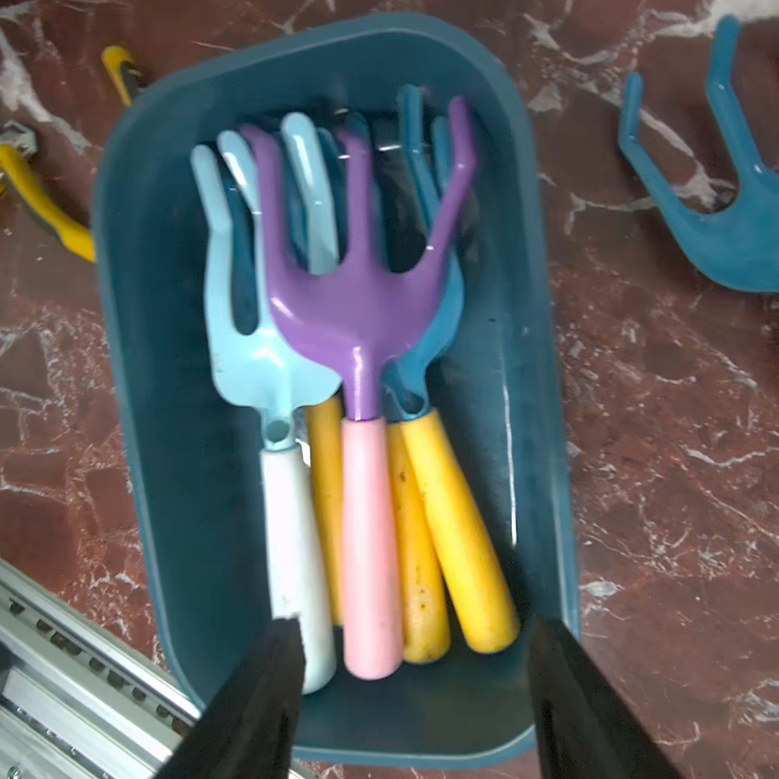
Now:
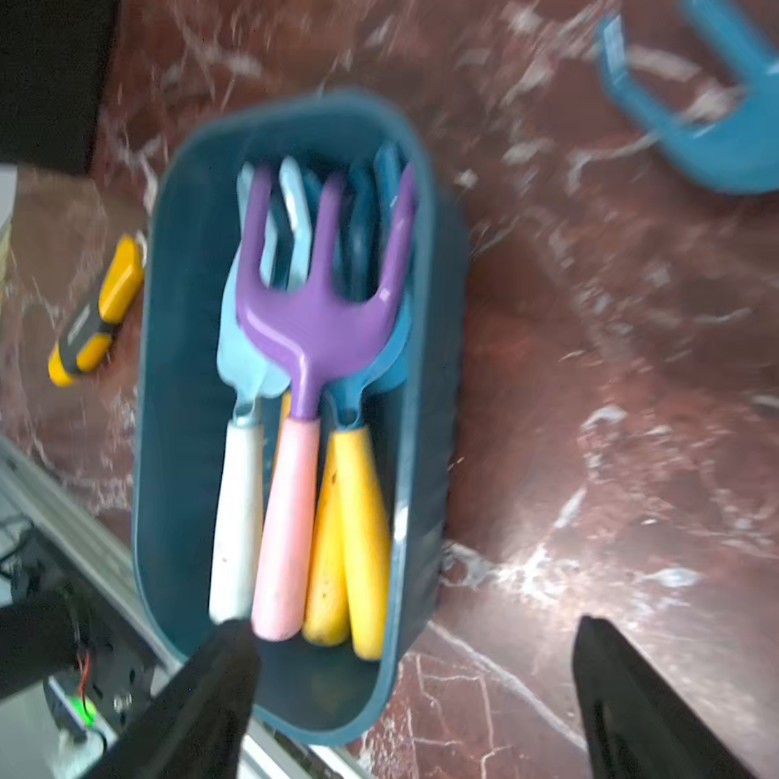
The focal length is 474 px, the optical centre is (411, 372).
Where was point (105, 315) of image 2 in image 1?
out of view
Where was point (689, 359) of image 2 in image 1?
[643, 411]
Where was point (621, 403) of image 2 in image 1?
[580, 441]
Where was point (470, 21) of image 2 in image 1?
[486, 12]
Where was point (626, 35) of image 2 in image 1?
[643, 97]
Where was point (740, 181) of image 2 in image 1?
[720, 274]
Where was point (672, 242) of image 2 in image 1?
[645, 306]
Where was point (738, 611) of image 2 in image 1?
[645, 615]
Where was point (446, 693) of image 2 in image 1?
hidden
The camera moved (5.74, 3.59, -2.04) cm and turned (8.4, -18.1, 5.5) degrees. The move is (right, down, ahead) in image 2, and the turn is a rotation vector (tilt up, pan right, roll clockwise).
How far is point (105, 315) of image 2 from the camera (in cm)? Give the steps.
In image 1: out of view, so can't triangulate
Depth: about 35.4 cm
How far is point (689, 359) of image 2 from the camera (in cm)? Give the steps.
In image 1: (643, 411)
Lens distortion: small
With the camera's turn undone = (643, 411) rotated by (-8.4, 18.1, -5.5) degrees = (889, 465)
Shift in x = 889 - 689 = 200 px
Pixels from centre = 889 - 411 = 478 px
Depth = (focal length * move right - pixels from centre * move ahead) / shift = (474 * 5.74 - 478 * (-2.04)) / 200 = (2720.76 - (-975.12)) / 200 = 3695.88 / 200 = 18.5 cm
